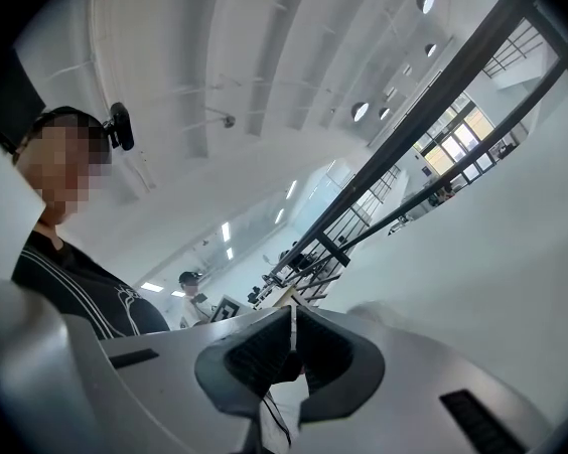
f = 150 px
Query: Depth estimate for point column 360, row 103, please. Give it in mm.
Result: 2954
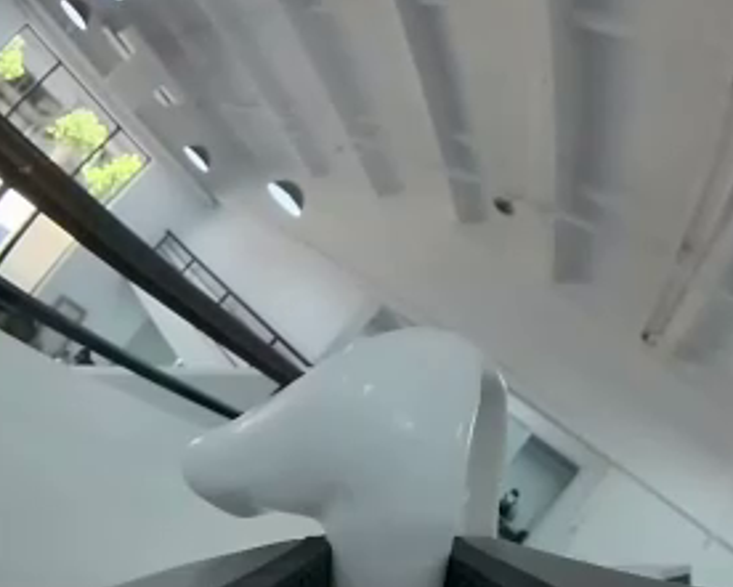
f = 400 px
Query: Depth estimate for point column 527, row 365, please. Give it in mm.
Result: 4375
